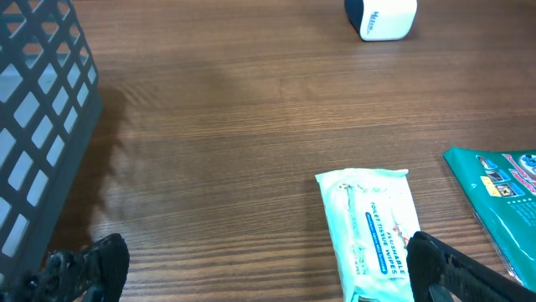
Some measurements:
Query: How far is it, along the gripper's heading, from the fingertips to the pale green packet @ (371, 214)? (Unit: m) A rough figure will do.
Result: ~0.10 meters
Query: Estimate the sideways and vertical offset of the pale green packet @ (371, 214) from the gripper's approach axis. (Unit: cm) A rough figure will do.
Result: 8 centimeters right, then 7 centimeters down
